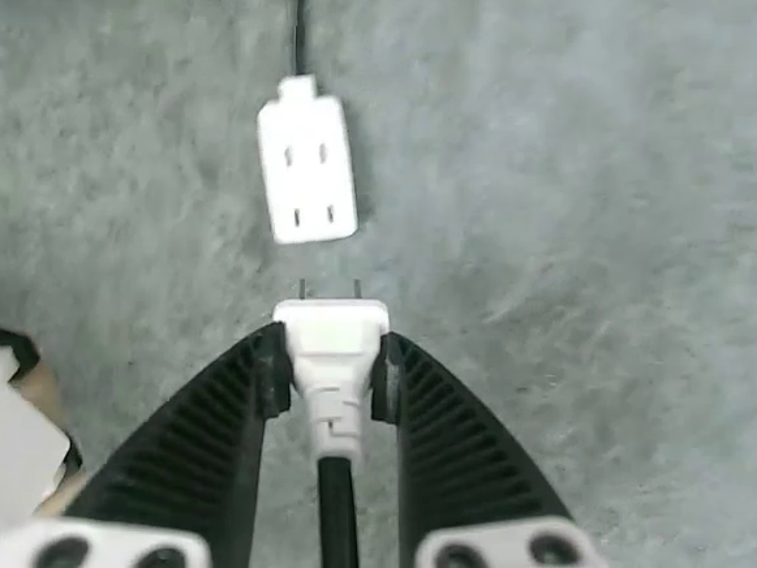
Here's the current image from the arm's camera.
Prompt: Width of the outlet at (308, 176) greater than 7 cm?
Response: no

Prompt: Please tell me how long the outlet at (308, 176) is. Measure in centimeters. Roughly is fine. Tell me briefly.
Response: Estimated 6 cm.

